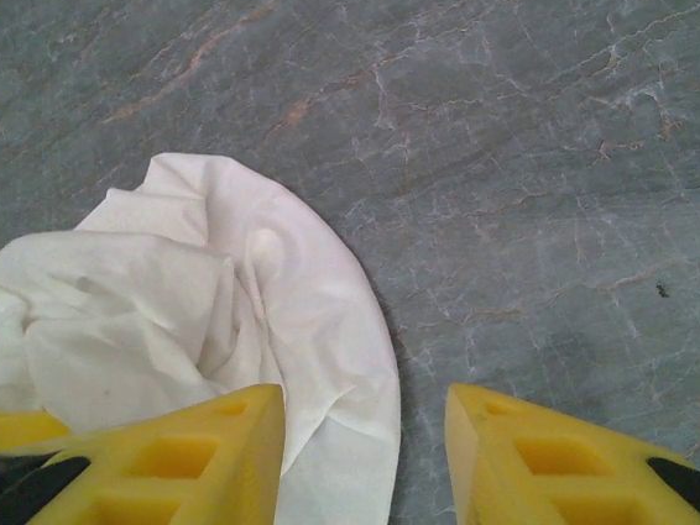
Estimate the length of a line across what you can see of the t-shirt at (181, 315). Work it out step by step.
Physical span ~ 22.6 cm
Endpoints: (1, 250), (400, 394)
Span in the image = sqrt((400 - 1)**2 + (394 - 250)**2) = 424 px
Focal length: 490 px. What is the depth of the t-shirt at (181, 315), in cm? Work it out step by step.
Depth = focal length * physical span / span in the image = 490 * 22.6 / 424 = 26.1 cm
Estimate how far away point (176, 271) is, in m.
0.265
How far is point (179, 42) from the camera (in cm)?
39.2
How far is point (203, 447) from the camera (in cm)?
7.1
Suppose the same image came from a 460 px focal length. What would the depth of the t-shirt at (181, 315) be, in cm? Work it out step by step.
Depth = focal length * physical span / span in the image = 460 * 22.6 / 424 = 24.5 cm
